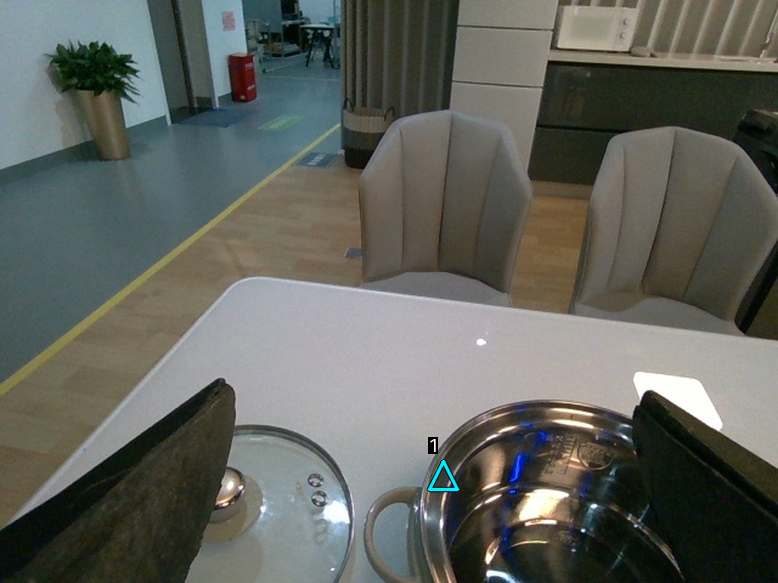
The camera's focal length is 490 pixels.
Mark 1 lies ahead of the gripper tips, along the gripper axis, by one hundred sixty millimetres.
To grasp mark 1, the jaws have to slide right.
